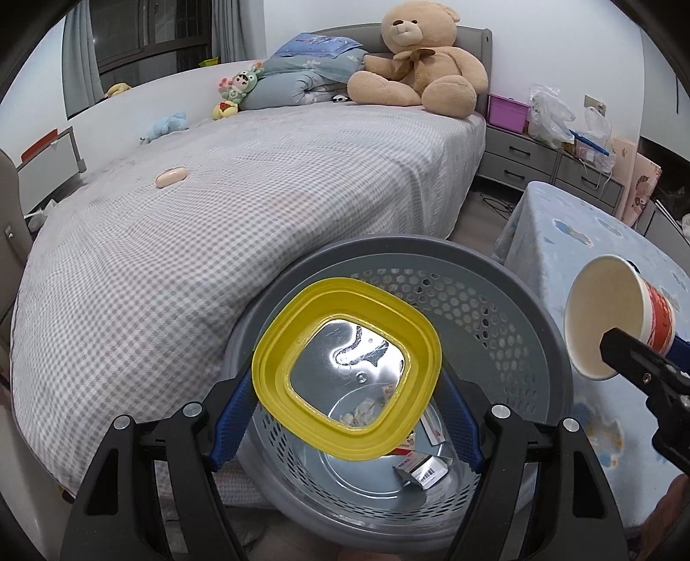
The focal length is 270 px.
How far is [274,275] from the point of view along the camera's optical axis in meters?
0.212

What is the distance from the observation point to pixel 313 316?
12.2 cm

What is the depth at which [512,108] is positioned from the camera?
945 mm

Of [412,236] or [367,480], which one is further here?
[367,480]

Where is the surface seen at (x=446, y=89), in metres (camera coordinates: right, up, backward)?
(0.368, 0.751, -0.708)

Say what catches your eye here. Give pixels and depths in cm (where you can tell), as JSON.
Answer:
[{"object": "trash basket", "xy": [531, 311], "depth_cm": 19.2}, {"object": "yellow lid", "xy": [345, 371]}]

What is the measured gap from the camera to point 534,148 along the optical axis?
1015 millimetres

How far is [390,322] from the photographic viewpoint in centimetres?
11.9

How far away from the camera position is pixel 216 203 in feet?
0.733

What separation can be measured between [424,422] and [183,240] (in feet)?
1.294

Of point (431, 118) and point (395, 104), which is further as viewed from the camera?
point (395, 104)

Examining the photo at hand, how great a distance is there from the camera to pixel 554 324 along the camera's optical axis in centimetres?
17.1

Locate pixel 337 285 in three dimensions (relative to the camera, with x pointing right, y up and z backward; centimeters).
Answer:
(-0.4, 0.4, -12.3)

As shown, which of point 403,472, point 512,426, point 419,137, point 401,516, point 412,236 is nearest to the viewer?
point 512,426

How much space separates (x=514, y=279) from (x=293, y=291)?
20.4 centimetres

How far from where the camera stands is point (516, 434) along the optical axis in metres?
0.059

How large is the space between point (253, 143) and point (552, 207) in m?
0.579

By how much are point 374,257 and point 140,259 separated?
0.723ft
